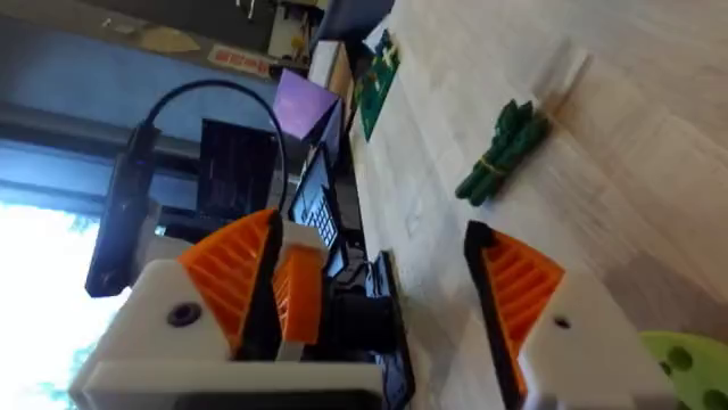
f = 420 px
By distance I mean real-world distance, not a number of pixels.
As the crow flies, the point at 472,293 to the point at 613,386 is 0.233 m.
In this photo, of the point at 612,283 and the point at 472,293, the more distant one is the point at 472,293.
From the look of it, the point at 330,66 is 1.931 m from the camera.
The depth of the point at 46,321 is 2.902 m.
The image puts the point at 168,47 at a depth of 2.953 m.
